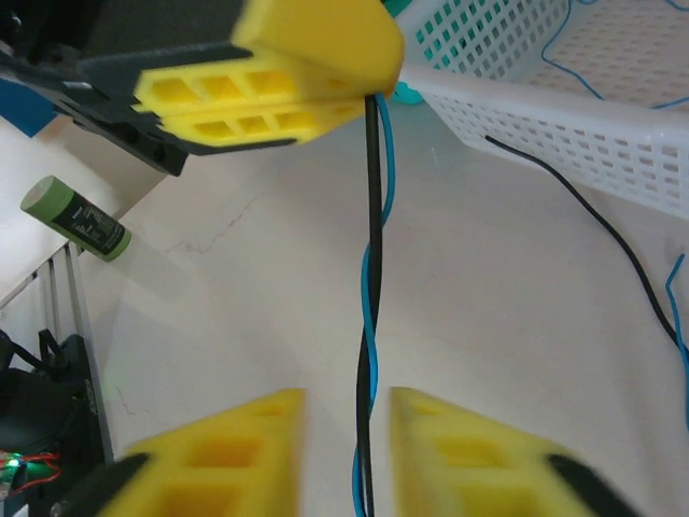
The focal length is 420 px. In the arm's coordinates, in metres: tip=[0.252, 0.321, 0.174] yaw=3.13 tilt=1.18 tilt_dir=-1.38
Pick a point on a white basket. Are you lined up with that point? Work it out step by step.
White basket: at (585, 135)
Going straight down, the gripper lands at: (486, 506)
Offset right in the image ≈ 0.089 m
Offset up in the image ≈ 0.138 m
Image right, in the arm's axes = (cos(yaw), sin(yaw)) = (cos(3.13), sin(3.13)) = (-1.000, 0.012)
Image up, in the arm's axes = (-sin(yaw), cos(yaw)) = (-0.012, -1.000)
Move = offset right × image right + offset up × image up = 0.089 × (-1.000, 0.012) + 0.138 × (-0.012, -1.000) = (-0.091, -0.137) m
New position = tip + move = (0.252, 0.321) + (-0.091, -0.137) = (0.161, 0.184) m
Length of the move = √((-0.091)² + (-0.137)²) = 0.164 m
Lined up (within 0.02 m)? 0.164 ≥ 0.02, so no
